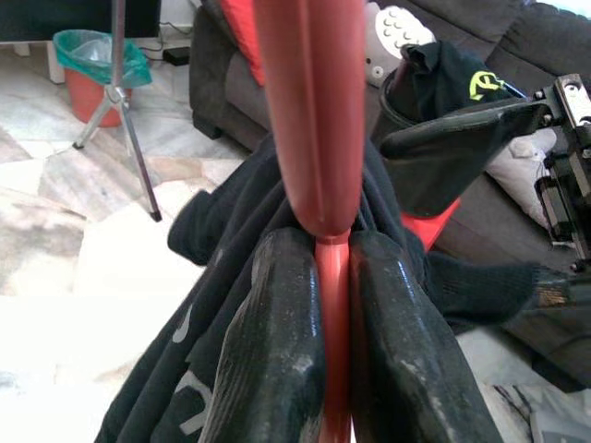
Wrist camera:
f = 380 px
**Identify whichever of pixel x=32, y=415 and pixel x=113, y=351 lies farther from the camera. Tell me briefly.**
Of the pair pixel x=32, y=415 and pixel x=113, y=351, the one farther out is pixel x=113, y=351.

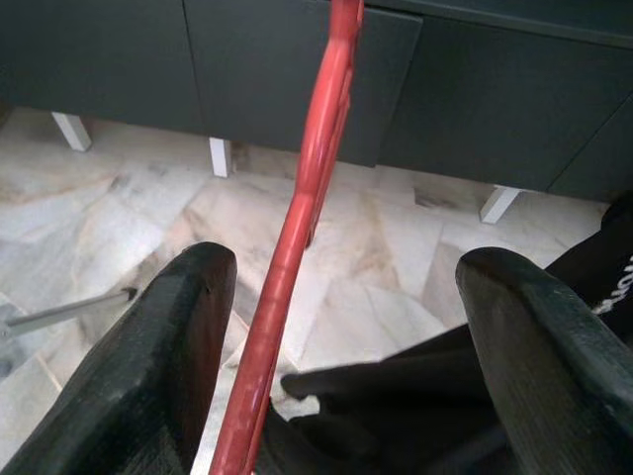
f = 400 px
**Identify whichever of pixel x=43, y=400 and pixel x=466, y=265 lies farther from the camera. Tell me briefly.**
Of the pair pixel x=43, y=400 and pixel x=466, y=265, the one farther out is pixel x=43, y=400.

